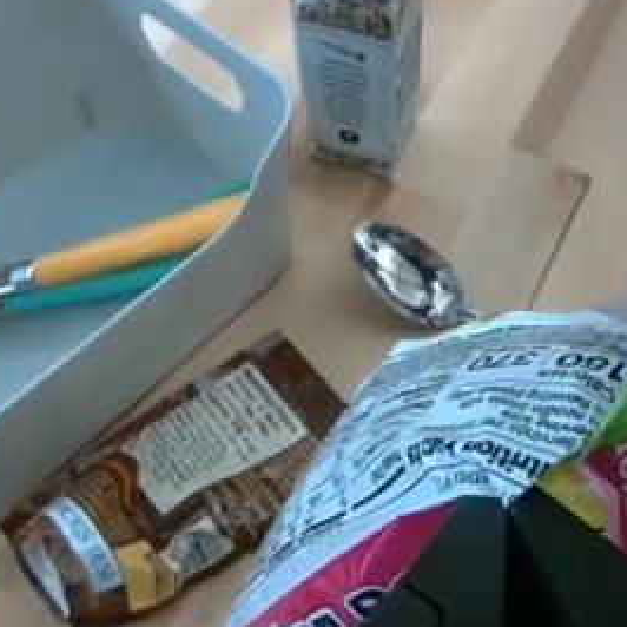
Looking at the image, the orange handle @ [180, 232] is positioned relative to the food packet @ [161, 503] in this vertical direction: up.
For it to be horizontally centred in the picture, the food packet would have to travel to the right.
